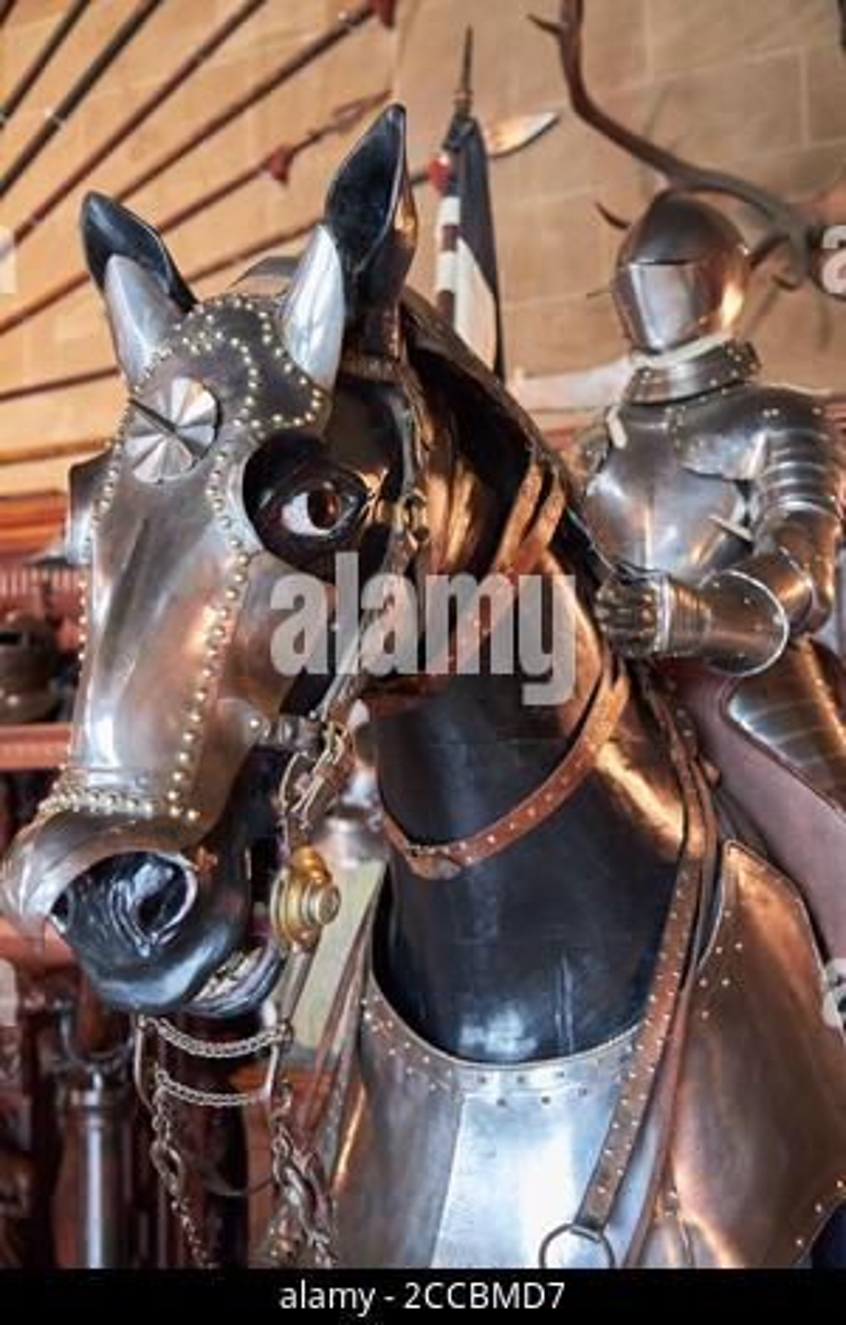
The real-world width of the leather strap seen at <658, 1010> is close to 0.04 m.
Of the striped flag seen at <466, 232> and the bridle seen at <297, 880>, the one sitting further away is the striped flag.
